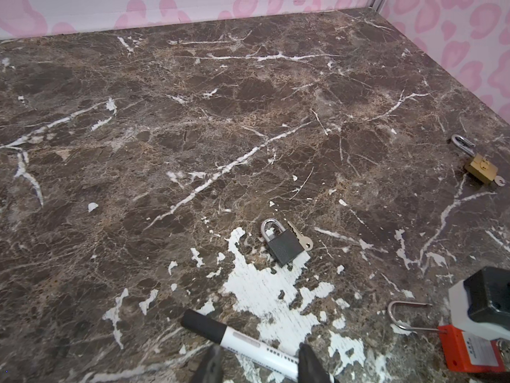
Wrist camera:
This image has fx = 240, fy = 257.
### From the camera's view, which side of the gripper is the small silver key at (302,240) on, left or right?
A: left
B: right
B

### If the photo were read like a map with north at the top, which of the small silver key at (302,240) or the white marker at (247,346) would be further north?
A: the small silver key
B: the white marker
A

